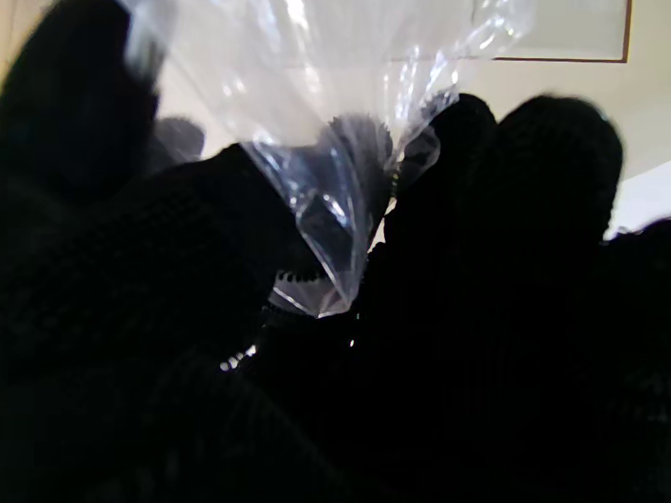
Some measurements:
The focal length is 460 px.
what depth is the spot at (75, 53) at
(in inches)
About 4.8 inches from the camera.

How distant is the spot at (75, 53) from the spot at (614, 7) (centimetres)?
I get 37.4 centimetres.

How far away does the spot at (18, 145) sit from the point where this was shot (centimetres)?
I'd say 12.2 centimetres.

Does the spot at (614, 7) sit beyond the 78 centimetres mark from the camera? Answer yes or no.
no

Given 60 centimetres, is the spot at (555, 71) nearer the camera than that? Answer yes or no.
yes

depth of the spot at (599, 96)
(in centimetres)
32.7 centimetres, roughly.

